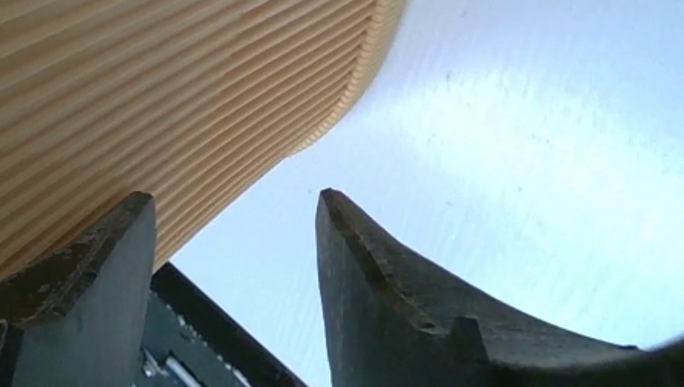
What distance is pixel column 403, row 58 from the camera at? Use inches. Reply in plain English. The range from the camera to pixel column 403, row 58 is 9.8 in.
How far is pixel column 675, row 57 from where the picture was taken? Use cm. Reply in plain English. The z-distance from the camera to pixel column 675, row 57 is 19.6 cm.
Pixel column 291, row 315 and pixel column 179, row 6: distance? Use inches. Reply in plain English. A string stretched from pixel column 291, row 315 to pixel column 179, row 6 would measure 10.3 in.
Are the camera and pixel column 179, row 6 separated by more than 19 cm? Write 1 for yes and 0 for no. 0
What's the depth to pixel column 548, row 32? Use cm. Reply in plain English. Relative to the camera, pixel column 548, row 32 sits at a depth of 21.3 cm.
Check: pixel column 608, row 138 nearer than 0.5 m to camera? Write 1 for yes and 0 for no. 1
